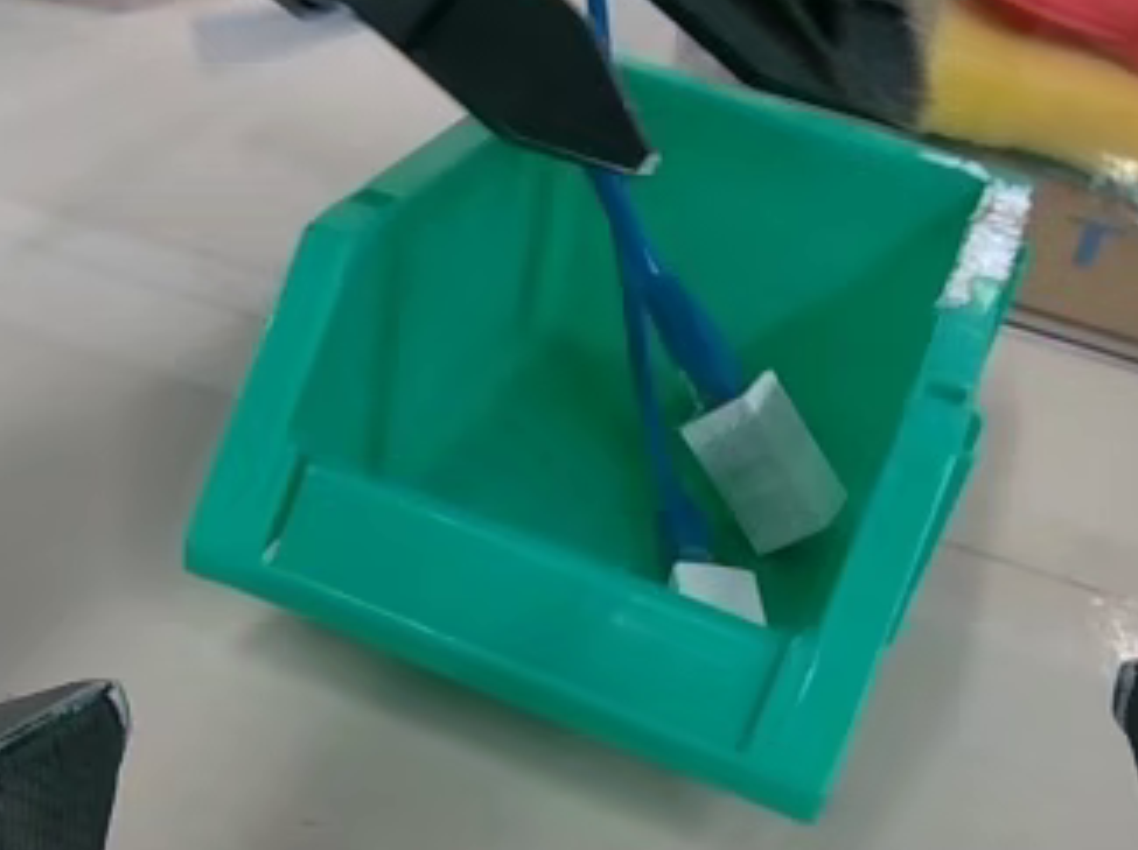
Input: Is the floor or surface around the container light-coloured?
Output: Yes, it's pale
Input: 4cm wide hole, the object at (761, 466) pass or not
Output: Yes
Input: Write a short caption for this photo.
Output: Blue-handled tools in a green bin
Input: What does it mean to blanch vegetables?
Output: Boil briefly, then cool in ice water
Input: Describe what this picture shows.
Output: A green open-fronted plastic bin sits on a pale surface with two blue-handled, white-ended items inside, while dark gripper parts show at the edges of the view.
